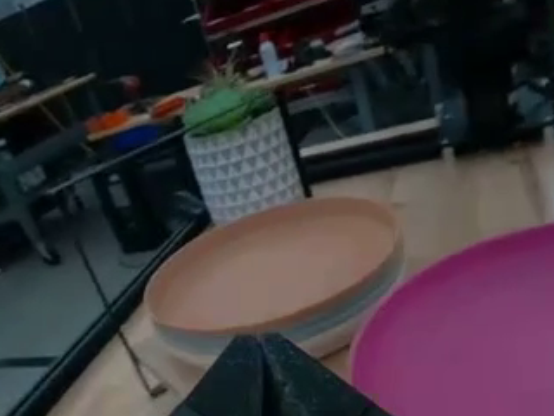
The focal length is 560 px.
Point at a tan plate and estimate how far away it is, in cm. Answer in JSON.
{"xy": [269, 269], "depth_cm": 43.2}
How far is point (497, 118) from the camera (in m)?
0.645
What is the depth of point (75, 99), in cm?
384.1
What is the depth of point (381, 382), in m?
0.233
